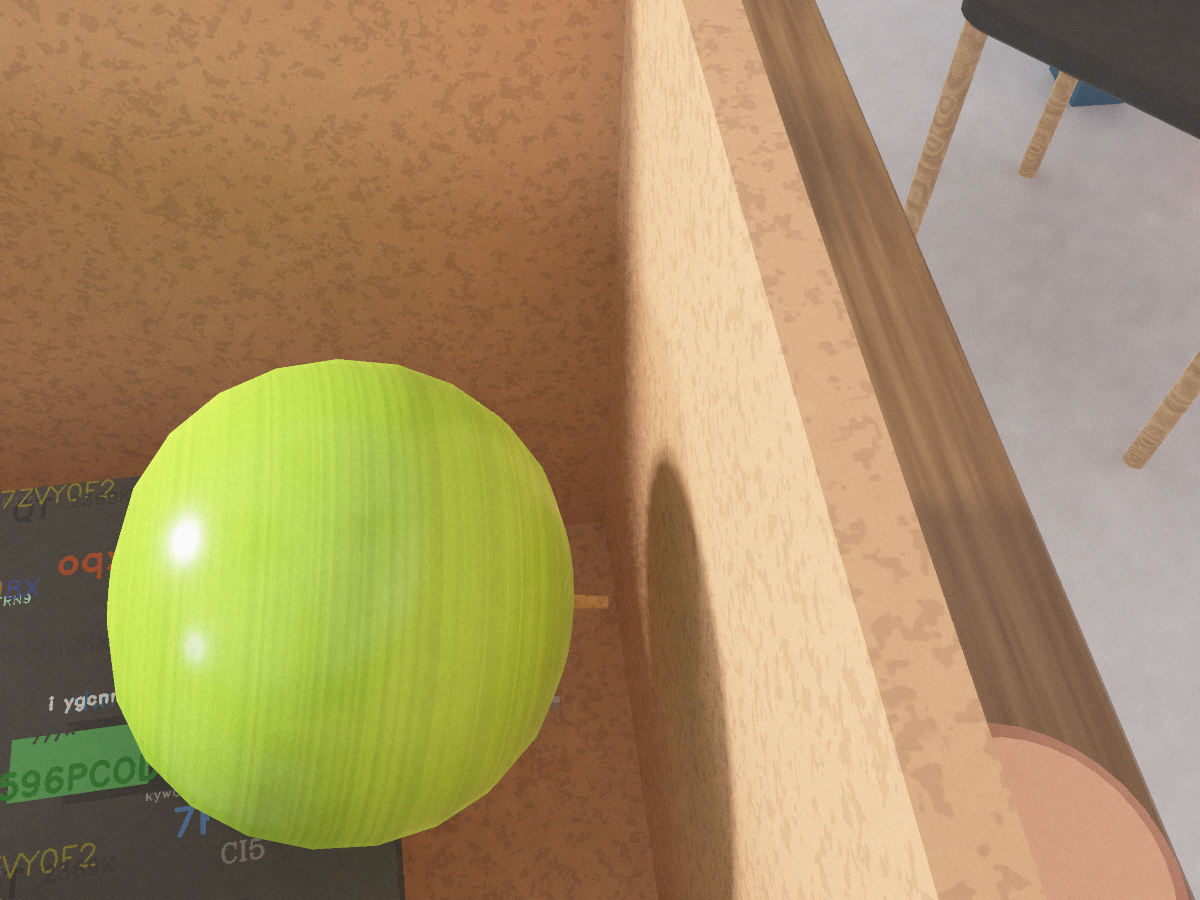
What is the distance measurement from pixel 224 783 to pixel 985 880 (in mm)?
114

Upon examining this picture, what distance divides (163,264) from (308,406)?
99mm

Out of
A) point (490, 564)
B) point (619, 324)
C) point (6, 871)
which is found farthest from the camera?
point (619, 324)

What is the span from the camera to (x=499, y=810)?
0.30 m

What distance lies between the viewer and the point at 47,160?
21.5 centimetres

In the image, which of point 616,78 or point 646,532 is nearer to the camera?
point 616,78

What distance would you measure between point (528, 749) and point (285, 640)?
17.2cm

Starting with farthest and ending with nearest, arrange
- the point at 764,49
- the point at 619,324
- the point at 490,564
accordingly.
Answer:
the point at 764,49 > the point at 619,324 > the point at 490,564

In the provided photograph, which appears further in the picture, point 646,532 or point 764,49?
point 764,49

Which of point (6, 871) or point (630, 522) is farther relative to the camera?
point (630, 522)

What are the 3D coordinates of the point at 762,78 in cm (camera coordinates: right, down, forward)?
(2.1, -4.8, 13.9)

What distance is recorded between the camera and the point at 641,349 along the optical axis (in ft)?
0.73

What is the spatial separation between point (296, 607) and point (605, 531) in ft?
0.68

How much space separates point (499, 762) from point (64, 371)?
0.16 meters

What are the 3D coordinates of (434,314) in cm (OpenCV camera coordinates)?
(-4.1, -3.3, 26.4)

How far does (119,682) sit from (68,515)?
0.09 metres

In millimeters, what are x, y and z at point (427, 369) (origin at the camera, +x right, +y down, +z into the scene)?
(-45, -21, 281)

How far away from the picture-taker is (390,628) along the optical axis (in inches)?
5.98

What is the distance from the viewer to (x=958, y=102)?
121.0 centimetres

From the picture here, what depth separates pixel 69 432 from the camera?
28.4 centimetres

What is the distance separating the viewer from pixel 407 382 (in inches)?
6.95

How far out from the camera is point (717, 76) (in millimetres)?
139

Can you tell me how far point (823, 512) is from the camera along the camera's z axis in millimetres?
102
